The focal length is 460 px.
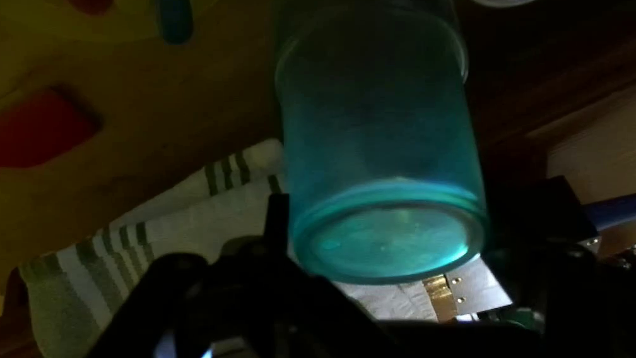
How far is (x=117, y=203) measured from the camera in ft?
1.459

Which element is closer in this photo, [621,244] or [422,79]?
[422,79]

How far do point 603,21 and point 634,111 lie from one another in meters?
0.054

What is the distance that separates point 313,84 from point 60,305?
9.17 inches

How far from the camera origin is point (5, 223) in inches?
16.67

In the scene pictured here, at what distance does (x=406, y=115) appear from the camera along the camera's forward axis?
145 mm

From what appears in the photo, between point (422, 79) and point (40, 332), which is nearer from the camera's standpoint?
point (422, 79)

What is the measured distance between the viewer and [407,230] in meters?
0.145

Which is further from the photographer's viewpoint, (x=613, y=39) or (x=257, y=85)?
(x=257, y=85)

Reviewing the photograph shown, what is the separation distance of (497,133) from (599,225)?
0.279 feet

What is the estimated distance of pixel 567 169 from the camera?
30.0 cm

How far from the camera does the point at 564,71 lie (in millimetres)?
251

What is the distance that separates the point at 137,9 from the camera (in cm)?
29.3

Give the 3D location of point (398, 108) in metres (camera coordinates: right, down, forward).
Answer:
(0.025, -0.022, 0.146)

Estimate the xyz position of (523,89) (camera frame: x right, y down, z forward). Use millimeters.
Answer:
(111, -48, 255)

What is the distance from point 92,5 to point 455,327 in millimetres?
291

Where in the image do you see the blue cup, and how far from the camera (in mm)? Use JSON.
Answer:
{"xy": [382, 136], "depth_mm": 142}

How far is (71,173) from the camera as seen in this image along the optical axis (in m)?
0.398
